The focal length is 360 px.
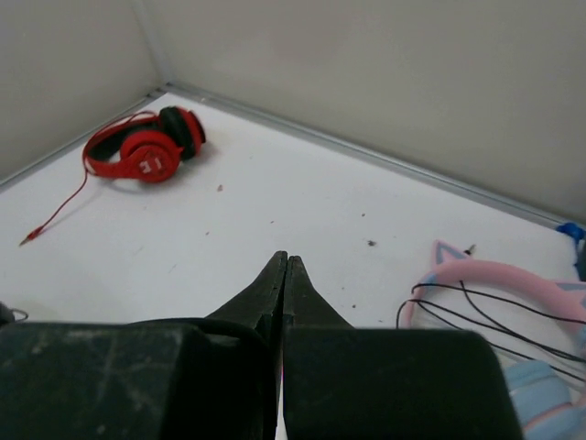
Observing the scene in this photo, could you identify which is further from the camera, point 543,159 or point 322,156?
point 322,156

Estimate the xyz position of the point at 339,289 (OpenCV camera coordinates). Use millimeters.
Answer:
(46, 87, 435)

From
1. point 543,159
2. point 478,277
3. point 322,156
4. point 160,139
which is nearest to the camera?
point 478,277

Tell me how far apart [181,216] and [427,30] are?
419 mm

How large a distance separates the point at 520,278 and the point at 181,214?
0.450 metres

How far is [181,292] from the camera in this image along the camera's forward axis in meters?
0.446

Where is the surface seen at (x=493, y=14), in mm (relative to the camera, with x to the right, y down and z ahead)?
(215, -227, 398)

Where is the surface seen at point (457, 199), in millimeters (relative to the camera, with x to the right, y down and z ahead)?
(227, -26, 520)

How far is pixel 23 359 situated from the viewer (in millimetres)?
32

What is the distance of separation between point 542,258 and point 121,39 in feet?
2.820

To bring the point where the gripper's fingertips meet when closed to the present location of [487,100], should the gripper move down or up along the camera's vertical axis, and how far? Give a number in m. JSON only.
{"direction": "up", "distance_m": 0.171}

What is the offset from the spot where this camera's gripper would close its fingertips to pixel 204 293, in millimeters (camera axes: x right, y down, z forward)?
(-113, 75, 293)

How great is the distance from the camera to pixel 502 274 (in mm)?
403

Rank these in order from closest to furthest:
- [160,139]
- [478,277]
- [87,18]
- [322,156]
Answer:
[478,277] < [160,139] < [322,156] < [87,18]

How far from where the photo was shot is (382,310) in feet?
1.352

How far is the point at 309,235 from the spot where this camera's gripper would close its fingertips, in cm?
34.5

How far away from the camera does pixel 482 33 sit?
0.416 metres

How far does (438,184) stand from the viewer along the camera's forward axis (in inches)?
21.67

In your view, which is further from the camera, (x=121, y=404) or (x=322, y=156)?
(x=322, y=156)

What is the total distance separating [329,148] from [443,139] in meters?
0.185

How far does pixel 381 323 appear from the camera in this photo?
0.402m

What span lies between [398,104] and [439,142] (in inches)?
3.36

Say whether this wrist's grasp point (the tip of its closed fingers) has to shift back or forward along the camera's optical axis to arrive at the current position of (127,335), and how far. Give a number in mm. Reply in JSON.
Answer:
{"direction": "back", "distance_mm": 116}

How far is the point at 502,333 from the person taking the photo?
1.247ft

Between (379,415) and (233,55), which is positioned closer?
(379,415)

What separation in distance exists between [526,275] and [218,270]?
36.3 cm

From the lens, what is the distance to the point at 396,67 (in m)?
0.508
